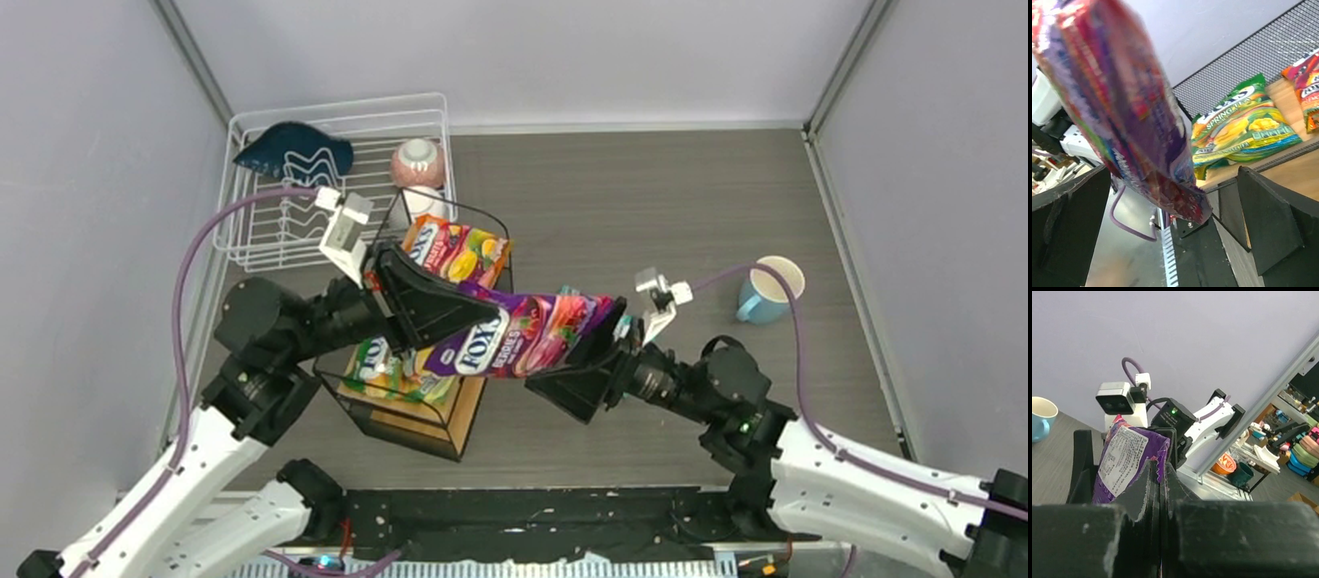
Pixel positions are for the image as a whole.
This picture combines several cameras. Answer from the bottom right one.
Query: How far is the surface at column 1155, row 475 from where the picture was taken? Measure in centimeters. Just the number.
Result: 11.1
Query: Guess how far the surface at column 1032, row 299 is from the lens. Measure in centimeters. Just the number.
Result: 64.8
Query: Going by depth from the camera, is the surface at column 1040, row 355 the nearer one relative to the surface at column 1077, row 561? Reply YES or NO.
Result: NO
Query: For this image, determine the depth of the surface at column 1217, row 345. Measure in centimeters. Just the number.
Result: 72.3
Query: What's the depth of the surface at column 1309, row 326 in this frame? Measure in centimeters. Just the number.
Result: 70.3
Query: I'm wondering how far the surface at column 1032, row 299 is from the surface at column 1077, row 561. Measure in centimeters. Just the number.
Result: 84.0
